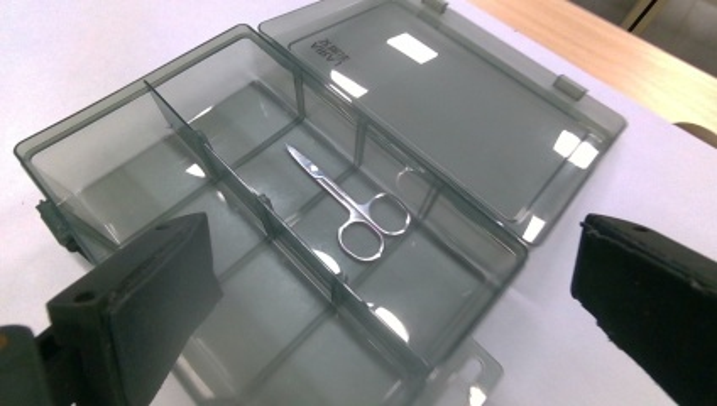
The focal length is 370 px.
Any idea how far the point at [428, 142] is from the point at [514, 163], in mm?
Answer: I get 52 millimetres.
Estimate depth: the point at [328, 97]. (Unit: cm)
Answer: Maybe 20.1 centimetres.
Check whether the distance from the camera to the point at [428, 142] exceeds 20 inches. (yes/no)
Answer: no
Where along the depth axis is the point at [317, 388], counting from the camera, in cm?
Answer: About 16.1 centimetres.
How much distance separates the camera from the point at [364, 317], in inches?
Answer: 6.1 inches, roughly.
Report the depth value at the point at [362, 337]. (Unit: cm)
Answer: Estimated at 17.0 centimetres.
